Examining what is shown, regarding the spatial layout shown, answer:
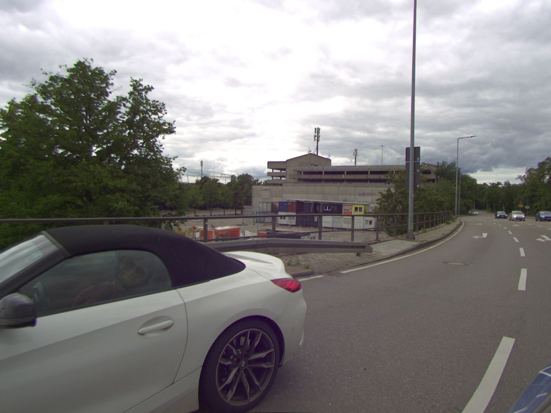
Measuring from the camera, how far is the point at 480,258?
10.2 metres

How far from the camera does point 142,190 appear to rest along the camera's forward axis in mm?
17092

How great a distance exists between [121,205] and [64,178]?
306cm

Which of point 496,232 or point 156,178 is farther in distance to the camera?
point 496,232

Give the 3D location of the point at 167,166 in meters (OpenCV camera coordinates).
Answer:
(-6.44, -2.29, 20.44)

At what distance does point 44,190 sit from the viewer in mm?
14982

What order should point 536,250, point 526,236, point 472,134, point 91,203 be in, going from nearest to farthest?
point 536,250 < point 91,203 < point 526,236 < point 472,134

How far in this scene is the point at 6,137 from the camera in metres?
16.3

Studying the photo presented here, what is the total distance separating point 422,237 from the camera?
49.9 ft

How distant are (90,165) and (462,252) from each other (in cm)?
1626

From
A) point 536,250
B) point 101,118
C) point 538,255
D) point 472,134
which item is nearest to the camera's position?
point 538,255

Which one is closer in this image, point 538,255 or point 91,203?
point 538,255

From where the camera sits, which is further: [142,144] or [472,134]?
[472,134]

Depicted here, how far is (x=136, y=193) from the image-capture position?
702 inches

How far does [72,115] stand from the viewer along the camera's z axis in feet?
50.8

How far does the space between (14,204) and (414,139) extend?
58.6 ft

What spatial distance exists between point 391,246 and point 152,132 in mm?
12628

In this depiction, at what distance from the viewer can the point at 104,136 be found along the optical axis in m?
16.3

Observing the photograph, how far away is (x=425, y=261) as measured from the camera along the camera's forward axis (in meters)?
9.46

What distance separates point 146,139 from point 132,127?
7.50 feet

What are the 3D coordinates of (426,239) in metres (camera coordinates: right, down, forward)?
(6.47, 1.33, 14.60)

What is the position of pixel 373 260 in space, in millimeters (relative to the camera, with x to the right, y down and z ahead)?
(2689, 1418, 9417)

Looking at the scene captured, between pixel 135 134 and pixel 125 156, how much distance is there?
5.97 feet
